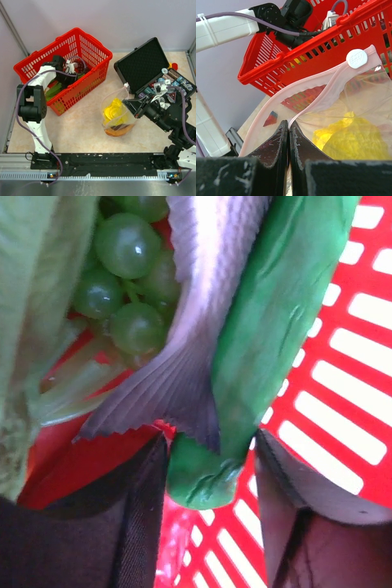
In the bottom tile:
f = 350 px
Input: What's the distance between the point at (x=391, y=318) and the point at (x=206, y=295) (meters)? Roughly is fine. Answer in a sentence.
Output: The point at (x=391, y=318) and the point at (x=206, y=295) are 0.07 m apart.
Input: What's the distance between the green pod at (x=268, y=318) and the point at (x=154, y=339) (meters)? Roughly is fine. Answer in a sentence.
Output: The green pod at (x=268, y=318) and the point at (x=154, y=339) are 0.04 m apart.
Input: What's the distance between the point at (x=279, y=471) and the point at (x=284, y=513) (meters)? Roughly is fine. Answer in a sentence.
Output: The point at (x=279, y=471) and the point at (x=284, y=513) are 0.02 m apart.
